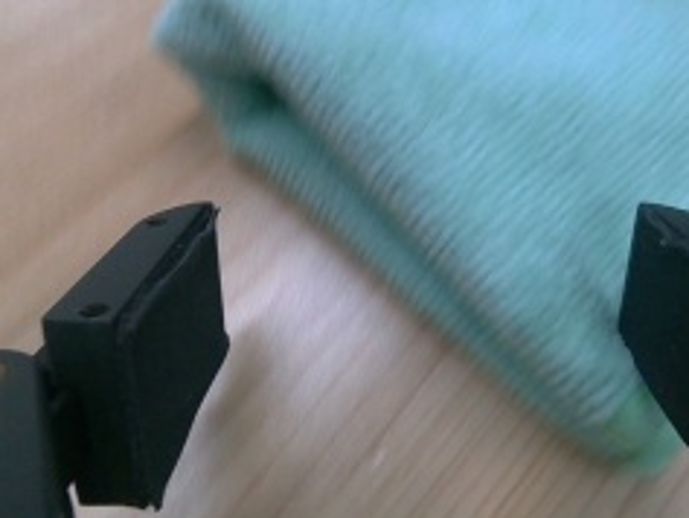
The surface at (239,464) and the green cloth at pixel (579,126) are 87mm apart.
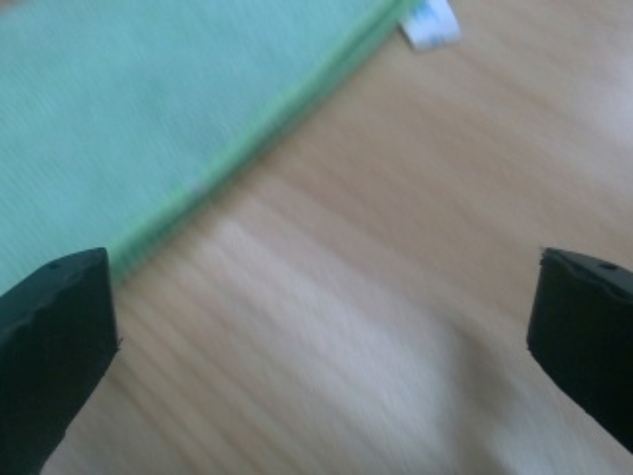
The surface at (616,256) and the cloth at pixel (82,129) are 173mm apart.
